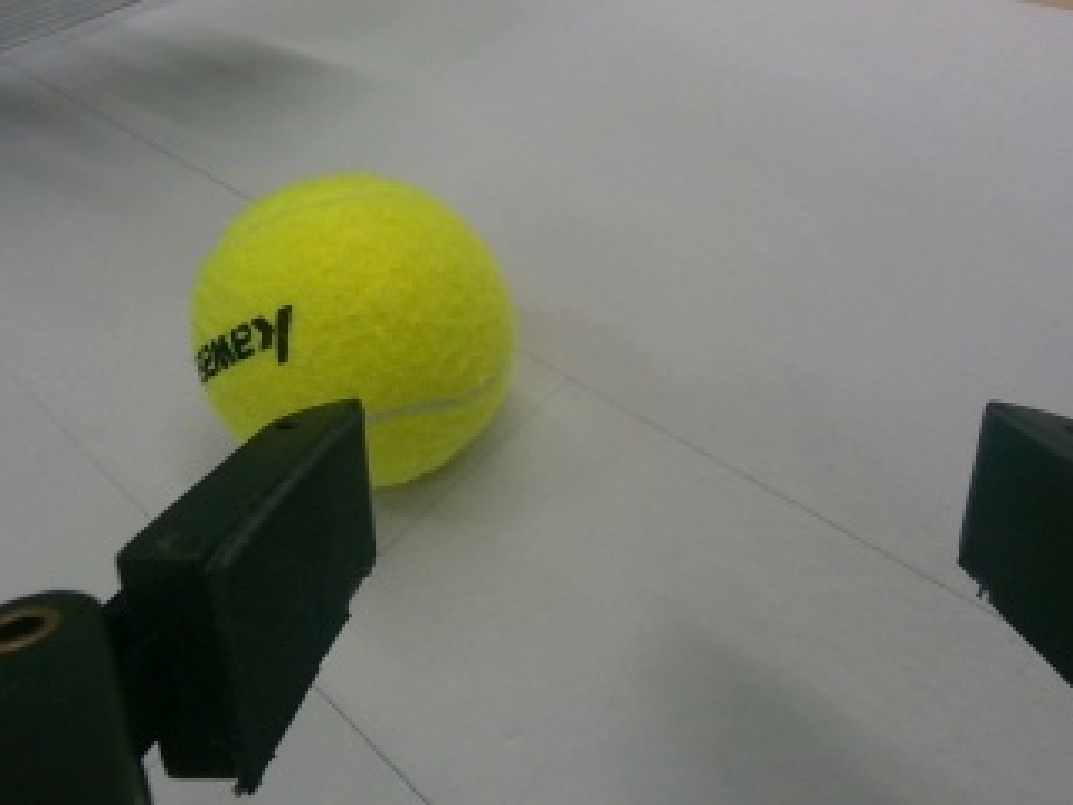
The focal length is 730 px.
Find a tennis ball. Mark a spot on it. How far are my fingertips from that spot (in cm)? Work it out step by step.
Where the fingertips would meet: at (656, 444), depth ≈ 11.2 cm
Tennis ball: at (350, 310), depth ≈ 13.1 cm
Forward = object depth − fingertip depth = 13.1 − 11.2 = 1.9 cm
Right of the fingertips ≈ -5.4 cm
Down from the fingertips ≈ -2.3 cm
Total distance = √(forward² + right² + down²) = √(1.9² + (-5.4)² + (-2.3)²) = 6.2 cm
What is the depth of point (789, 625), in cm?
14.6
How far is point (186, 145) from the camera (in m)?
0.287
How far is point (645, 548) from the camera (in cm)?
15.9
